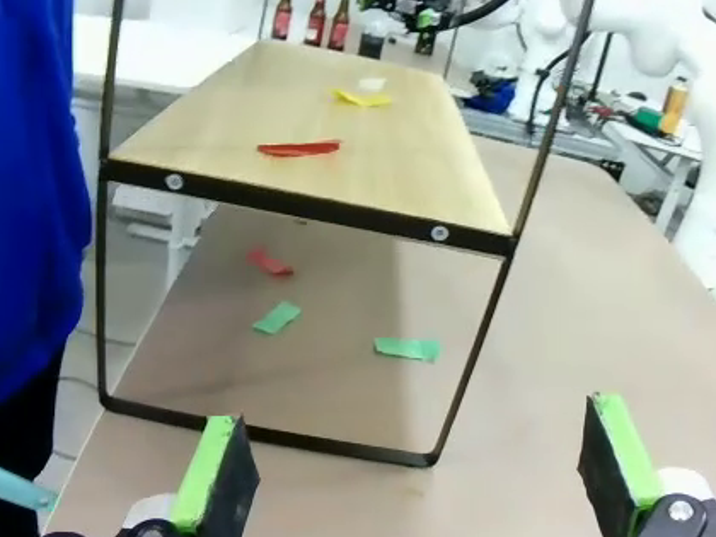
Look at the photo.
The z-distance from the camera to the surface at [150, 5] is 242 cm.
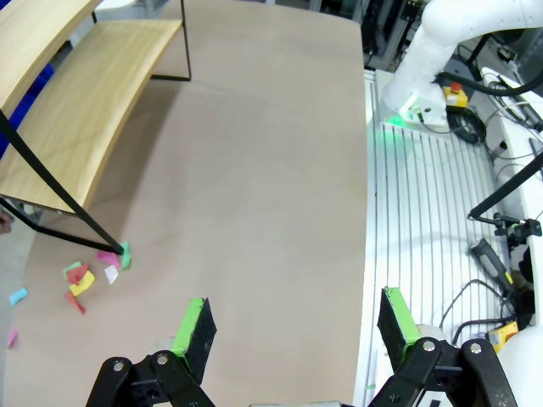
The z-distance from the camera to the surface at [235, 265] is 47 cm.
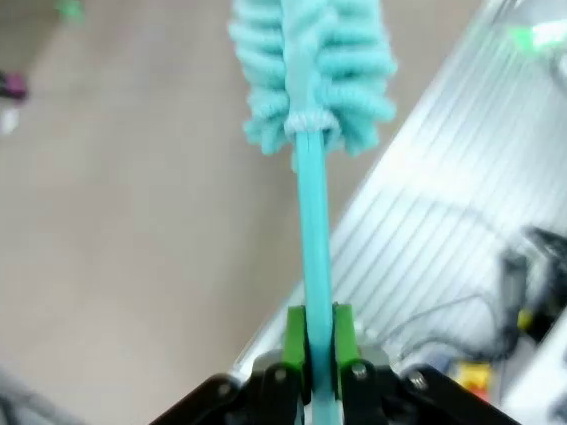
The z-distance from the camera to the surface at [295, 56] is 11 cm.
